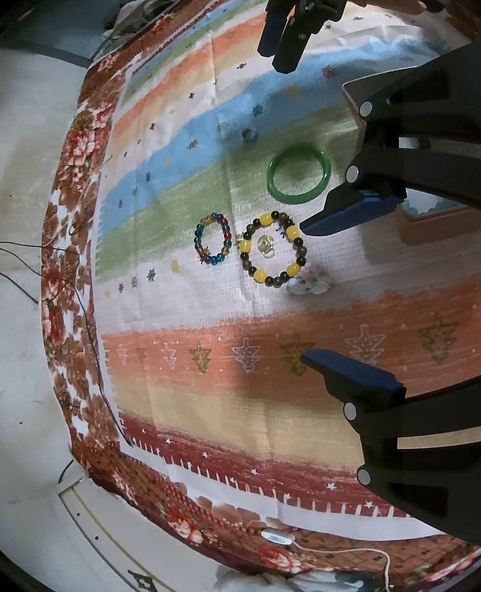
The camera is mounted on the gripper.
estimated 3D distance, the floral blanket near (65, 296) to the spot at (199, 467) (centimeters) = 64.9
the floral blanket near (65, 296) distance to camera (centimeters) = 62.1
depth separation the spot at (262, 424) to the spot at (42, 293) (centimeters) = 42.0
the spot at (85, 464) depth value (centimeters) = 56.6
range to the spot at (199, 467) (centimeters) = 32.1
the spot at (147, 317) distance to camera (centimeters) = 37.8
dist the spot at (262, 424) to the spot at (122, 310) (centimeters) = 33.4
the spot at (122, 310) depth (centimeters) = 42.8
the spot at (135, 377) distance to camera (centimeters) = 40.9
